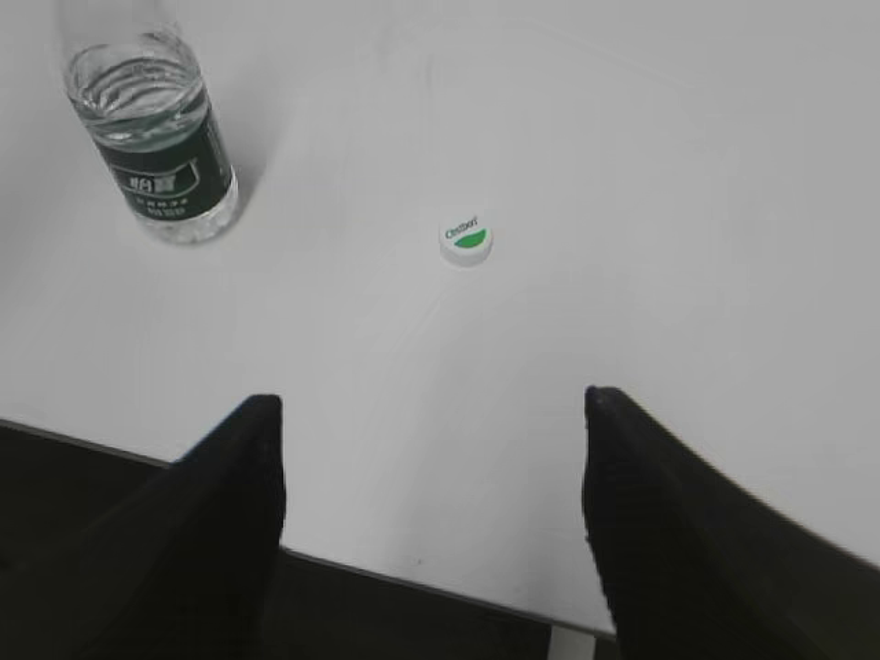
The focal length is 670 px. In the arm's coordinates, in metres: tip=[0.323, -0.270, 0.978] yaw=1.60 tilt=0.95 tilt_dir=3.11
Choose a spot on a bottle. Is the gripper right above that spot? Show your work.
Bottle: at (132, 76)
Spot straight below the gripper: (387, 594)
Gap right in the image ≈ -0.117 m
Gap up in the image ≈ 0.192 m
Image right, in the arm's axes = (cos(yaw), sin(yaw)) = (cos(1.60), sin(1.60)) = (-0.029, 1.000)
Image up, in the arm's axes = (-sin(yaw), cos(yaw)) = (-1.000, -0.029)
Move = gap right × image right + gap up × image up = -0.117 × (-0.029, 1.000) + 0.192 × (-1.000, -0.029) = (-0.189, -0.123) m
Target = tip + move = (0.323, -0.270) + (-0.189, -0.123) = (0.134, -0.393) m
Distance to move = √((-0.189)² + (-0.123)²) = 0.225 m
Lined up (within 0.02 m)? 0.225 ≥ 0.02, so no
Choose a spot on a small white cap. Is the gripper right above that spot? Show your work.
Small white cap: at (465, 237)
Spot straight below the gripper: (387, 594)
Gap right in the image ≈ 0.038 m
Gap up in the image ≈ 0.184 m
Image right, in the arm's axes = (cos(yaw), sin(yaw)) = (cos(1.60), sin(1.60)) = (-0.029, 1.000)
Image up, in the arm's axes = (-sin(yaw), cos(yaw)) = (-1.000, -0.029)
Move = gap right × image right + gap up × image up = 0.038 × (-0.029, 1.000) + 0.184 × (-1.000, -0.029) = (-0.185, 0.033) m
Target = tip + move = (0.323, -0.270) + (-0.185, 0.033) = (0.138, -0.237) m
Distance to move = √((-0.185)² + 0.033²) = 0.188 m
Lined up (within 0.02 m)? 0.188 ≥ 0.02, so no
